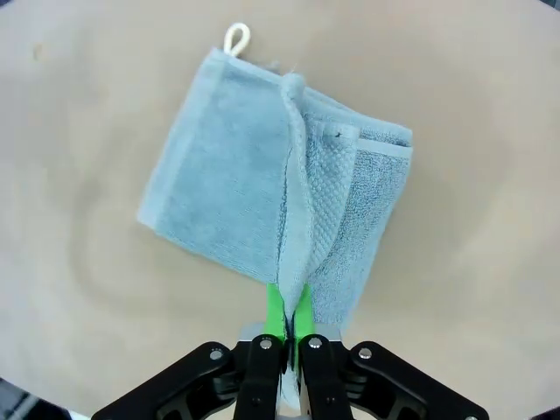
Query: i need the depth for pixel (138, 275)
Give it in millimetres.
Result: 290 mm, roughly.
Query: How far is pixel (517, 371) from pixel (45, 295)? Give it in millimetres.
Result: About 613 mm apart.
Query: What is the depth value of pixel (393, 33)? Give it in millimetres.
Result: The depth is 239 mm.
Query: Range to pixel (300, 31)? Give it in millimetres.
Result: Roughly 243 mm from the viewpoint.
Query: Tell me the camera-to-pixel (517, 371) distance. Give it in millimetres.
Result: It's 295 mm away.
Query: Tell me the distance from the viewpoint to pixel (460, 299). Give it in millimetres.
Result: That's 280 mm.
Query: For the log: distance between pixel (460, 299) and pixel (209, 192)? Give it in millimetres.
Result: ~269 mm
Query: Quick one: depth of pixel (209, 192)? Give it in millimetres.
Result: It's 269 mm away.
